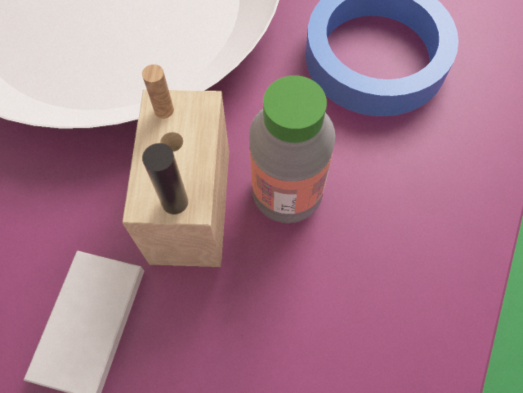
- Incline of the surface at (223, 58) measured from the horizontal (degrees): 40
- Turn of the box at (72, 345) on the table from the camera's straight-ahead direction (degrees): 15
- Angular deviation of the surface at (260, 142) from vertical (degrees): 26
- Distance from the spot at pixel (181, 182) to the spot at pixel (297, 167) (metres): 0.061
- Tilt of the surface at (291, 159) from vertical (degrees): 26
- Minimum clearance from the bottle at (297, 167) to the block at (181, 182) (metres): 0.016
